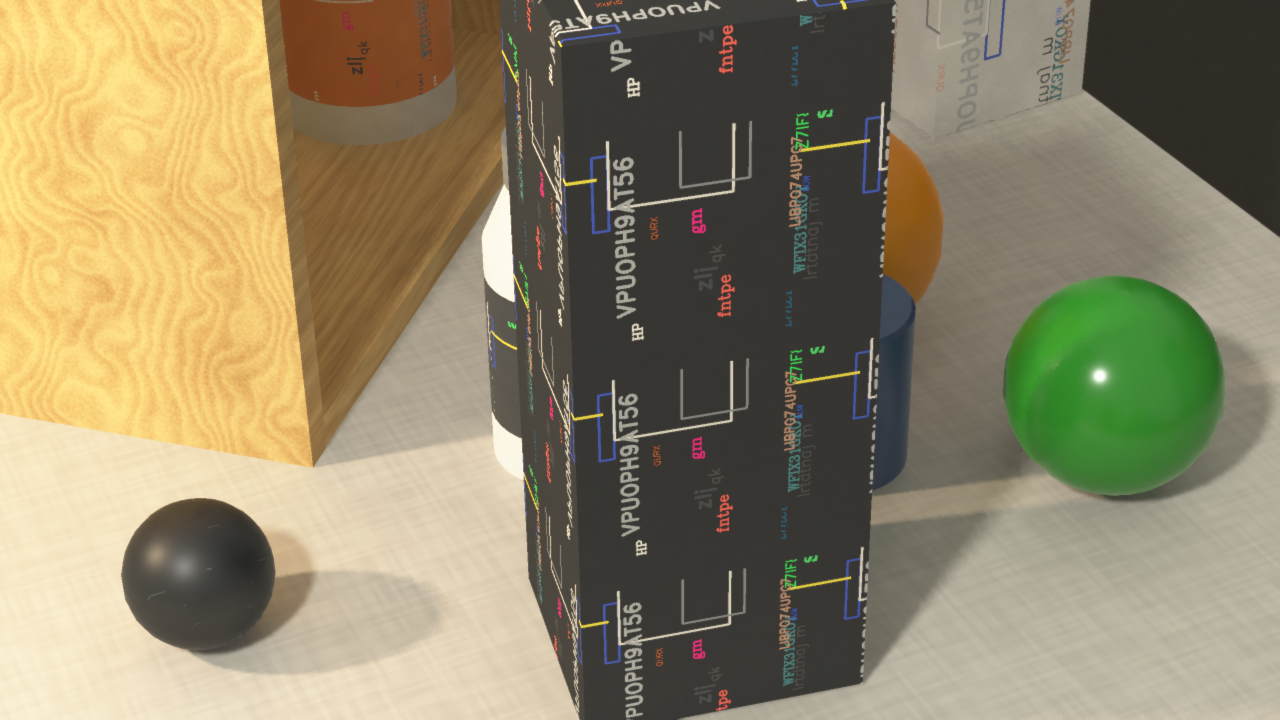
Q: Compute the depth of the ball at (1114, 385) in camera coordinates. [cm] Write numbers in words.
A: sixty-seven centimetres
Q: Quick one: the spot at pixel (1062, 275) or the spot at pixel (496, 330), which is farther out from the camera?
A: the spot at pixel (1062, 275)
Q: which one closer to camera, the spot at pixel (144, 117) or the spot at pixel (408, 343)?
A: the spot at pixel (144, 117)
